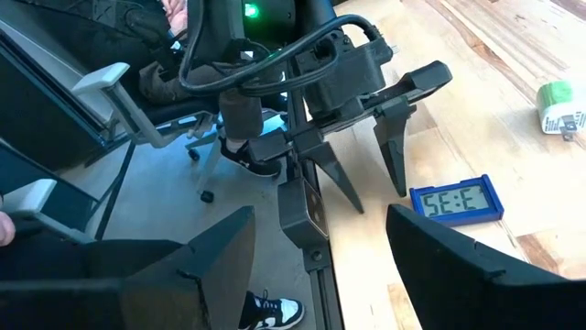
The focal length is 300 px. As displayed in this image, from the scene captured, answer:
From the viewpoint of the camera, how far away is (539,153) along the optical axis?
24.8 centimetres

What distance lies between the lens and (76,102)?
2223mm

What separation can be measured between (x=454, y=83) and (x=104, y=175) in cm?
238.8

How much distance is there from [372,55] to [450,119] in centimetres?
14.9

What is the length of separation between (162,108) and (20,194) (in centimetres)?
58.5

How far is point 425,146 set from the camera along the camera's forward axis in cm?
29.3

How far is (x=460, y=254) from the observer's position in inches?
2.67

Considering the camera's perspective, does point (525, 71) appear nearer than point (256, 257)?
Yes

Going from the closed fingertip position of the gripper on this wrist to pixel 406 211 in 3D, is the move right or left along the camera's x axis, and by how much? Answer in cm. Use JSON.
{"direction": "right", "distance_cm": 2.5}

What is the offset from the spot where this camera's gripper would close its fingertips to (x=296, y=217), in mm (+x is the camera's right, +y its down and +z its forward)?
(-13, 23, 126)

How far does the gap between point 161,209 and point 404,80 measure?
5.484ft

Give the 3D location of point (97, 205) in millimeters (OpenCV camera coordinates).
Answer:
(-1318, 265, 1921)

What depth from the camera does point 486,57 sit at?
1.090ft

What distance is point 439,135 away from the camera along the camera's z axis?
0.968 feet

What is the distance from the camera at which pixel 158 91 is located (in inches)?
44.51

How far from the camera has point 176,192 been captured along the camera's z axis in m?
1.696

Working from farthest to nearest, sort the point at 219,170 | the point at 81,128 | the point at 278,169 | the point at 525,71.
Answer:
1. the point at 81,128
2. the point at 219,170
3. the point at 278,169
4. the point at 525,71

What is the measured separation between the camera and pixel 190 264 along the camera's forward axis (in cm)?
6.4

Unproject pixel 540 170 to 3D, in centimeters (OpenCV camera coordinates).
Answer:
(19.7, 0.5, 23.9)

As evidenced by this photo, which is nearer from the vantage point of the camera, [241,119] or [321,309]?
[321,309]

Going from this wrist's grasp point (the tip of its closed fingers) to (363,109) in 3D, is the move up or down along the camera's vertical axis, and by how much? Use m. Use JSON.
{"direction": "up", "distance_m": 0.066}

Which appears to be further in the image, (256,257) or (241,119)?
(256,257)

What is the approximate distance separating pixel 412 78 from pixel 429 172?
8.8cm

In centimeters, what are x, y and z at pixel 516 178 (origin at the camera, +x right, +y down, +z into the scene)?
(18.0, 1.1, 24.3)

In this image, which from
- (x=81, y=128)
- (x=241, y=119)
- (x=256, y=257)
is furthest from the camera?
(x=81, y=128)

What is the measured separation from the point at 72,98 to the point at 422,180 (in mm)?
2681

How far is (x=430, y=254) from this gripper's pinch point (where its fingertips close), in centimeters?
4.0
